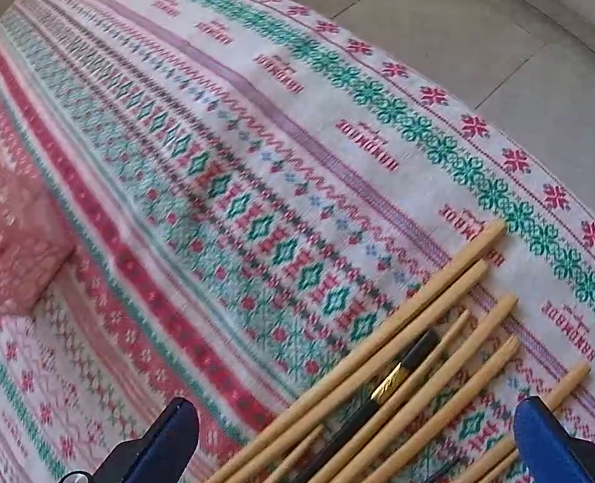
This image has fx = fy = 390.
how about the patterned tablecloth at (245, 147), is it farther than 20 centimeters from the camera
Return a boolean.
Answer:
True
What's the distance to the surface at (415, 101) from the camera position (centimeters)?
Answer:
23.8
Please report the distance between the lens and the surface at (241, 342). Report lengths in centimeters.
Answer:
22.5
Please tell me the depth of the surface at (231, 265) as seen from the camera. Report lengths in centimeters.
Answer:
23.6
